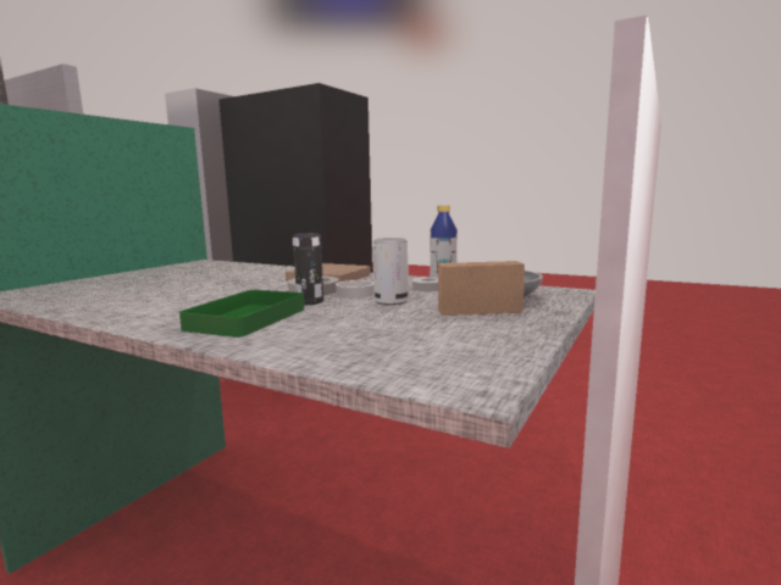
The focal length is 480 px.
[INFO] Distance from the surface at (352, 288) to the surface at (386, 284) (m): 0.100
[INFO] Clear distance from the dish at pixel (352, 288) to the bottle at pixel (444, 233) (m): 0.154
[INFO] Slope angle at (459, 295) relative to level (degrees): 90
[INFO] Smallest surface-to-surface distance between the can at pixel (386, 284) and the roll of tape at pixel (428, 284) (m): 0.080
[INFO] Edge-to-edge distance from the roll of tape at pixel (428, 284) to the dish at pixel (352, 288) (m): 0.088
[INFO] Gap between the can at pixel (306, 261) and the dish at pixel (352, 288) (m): 0.043
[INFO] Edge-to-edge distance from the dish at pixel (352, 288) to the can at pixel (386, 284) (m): 0.034
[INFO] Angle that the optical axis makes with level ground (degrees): 12
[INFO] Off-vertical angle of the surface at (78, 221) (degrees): 0
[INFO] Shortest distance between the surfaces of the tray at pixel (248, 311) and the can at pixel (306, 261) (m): 0.020
